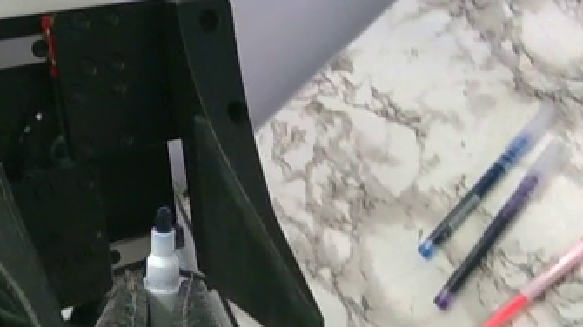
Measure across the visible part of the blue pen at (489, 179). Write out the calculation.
True size ≈ 14.3 cm
Opposite edges: (421, 254), (552, 110)
Size in pixels = √((552 - 421)² + (254 - 110)²) = 195 px
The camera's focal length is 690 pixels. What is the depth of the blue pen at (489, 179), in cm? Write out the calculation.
Depth = focal length · true size / size in pixels = 690 · 14.3 / 195 = 50.6 cm
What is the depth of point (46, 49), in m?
0.218
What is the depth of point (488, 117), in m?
0.538
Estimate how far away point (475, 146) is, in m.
0.529
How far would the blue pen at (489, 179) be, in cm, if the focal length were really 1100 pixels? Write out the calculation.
Depth = focal length · true size / size in pixels = 1100 · 14.3 / 195 = 80.7 cm
